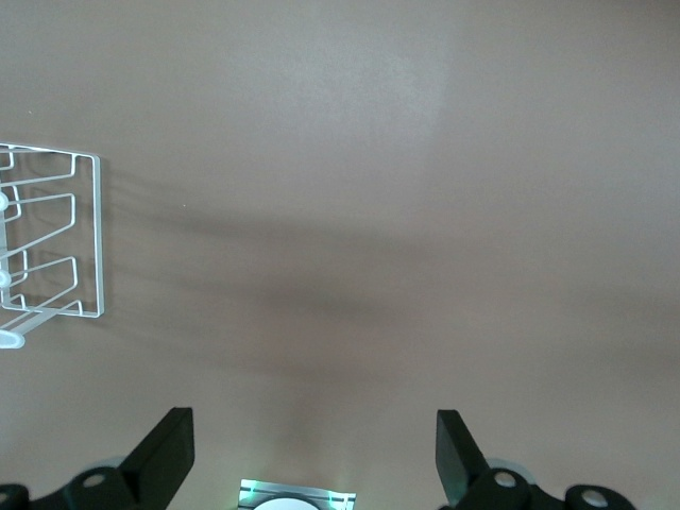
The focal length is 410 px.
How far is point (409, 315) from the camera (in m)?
0.610
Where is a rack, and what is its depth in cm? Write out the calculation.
Position in the image: (53, 239)
Endpoints: (52, 149), (52, 317)
Apparent size = 317 - 149 = 168 px
True size ≈ 23.2 cm
Depth = focal length * true size / apparent size = 410 * 23.2 / 168 = 56.6 cm
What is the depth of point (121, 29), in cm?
49.5
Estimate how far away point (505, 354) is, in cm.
63.3
